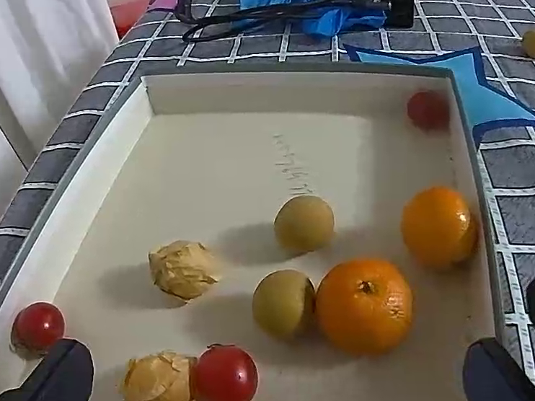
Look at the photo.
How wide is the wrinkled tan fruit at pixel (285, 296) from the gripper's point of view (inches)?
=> 0.9 in
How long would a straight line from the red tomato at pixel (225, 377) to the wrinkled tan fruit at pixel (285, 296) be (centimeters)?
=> The distance is about 3.9 cm.
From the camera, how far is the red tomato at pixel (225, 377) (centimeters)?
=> 15.2 cm from the camera.
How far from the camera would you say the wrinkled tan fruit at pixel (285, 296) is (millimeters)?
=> 168 mm from the camera.
